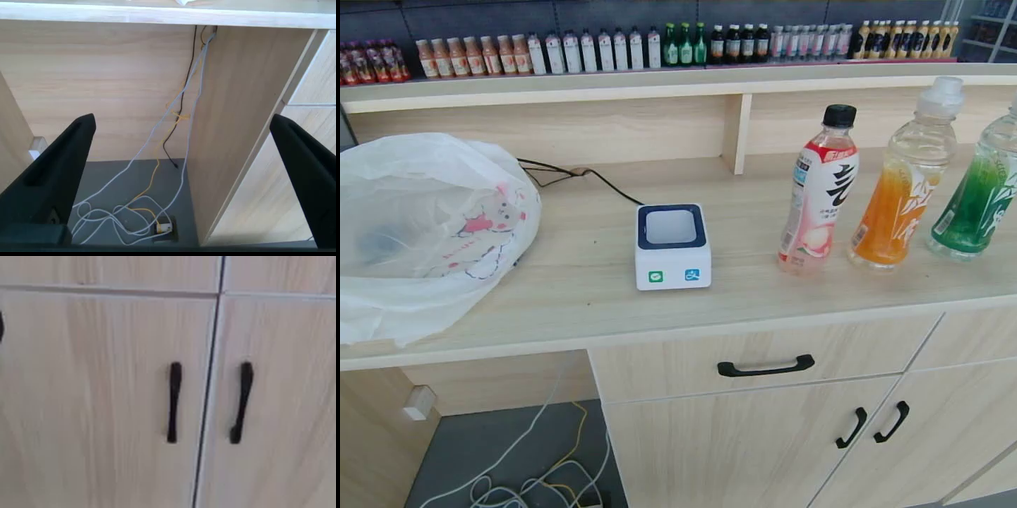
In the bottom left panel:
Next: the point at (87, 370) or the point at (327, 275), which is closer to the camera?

The point at (327, 275).

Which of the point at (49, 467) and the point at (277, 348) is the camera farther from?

The point at (49, 467).

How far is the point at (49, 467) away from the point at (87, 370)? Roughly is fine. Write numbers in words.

Twenty-four centimetres.

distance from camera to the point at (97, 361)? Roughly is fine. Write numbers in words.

Fifty-five centimetres.

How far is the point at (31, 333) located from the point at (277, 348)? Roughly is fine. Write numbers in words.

Twenty-five centimetres.

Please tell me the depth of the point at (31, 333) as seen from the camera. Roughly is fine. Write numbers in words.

Fifty-two centimetres.

